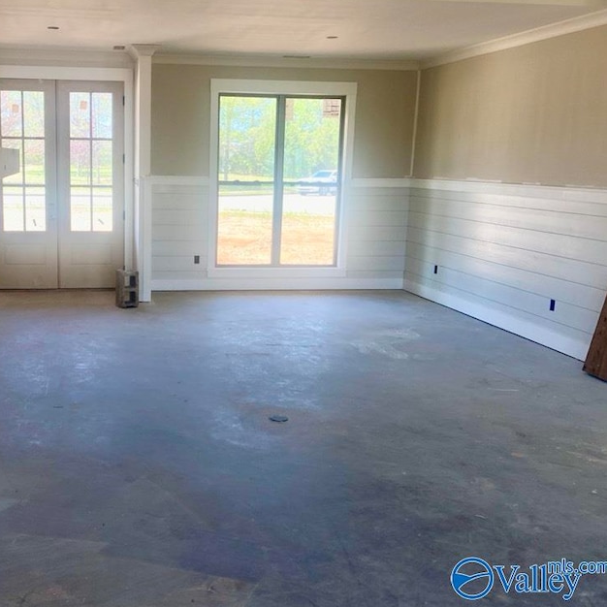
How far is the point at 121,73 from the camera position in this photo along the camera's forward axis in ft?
25.1

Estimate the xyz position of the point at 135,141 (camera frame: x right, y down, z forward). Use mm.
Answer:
(-1816, -1753, 7611)

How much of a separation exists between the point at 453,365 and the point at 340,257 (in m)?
3.37

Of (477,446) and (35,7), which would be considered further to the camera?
(35,7)

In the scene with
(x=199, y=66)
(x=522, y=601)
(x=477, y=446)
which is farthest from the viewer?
(x=199, y=66)

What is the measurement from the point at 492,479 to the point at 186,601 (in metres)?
1.70

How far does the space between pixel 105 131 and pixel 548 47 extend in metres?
4.65

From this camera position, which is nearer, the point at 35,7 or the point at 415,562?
the point at 415,562

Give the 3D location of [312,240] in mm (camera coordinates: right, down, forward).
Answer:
(112, -763, 8603)

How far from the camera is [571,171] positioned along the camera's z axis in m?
5.77

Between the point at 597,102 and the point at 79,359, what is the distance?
4.41 metres

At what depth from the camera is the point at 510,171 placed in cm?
658

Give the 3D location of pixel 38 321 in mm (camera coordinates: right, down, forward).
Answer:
(-2406, 163, 6392)

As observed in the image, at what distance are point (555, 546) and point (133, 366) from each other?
10.6 feet

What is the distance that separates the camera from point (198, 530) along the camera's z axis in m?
2.84

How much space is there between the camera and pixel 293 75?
8.03 metres

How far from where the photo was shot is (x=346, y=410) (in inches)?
171

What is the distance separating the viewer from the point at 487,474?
3.50 meters

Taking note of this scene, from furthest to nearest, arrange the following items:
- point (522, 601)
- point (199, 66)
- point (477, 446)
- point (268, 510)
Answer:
1. point (199, 66)
2. point (477, 446)
3. point (268, 510)
4. point (522, 601)

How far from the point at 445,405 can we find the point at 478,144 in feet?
11.6

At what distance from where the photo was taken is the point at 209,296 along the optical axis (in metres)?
7.92

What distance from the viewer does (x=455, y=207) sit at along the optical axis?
754 cm

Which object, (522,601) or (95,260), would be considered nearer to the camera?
(522,601)
